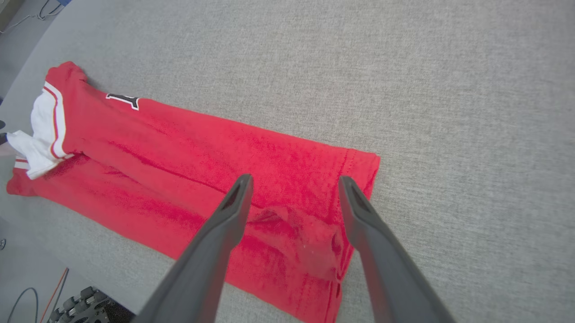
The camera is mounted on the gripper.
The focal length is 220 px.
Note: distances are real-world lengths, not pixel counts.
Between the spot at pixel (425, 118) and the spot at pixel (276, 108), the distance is 11 cm.
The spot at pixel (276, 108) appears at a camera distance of 18 cm.
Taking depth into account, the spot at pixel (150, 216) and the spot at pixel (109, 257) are 7 cm apart.
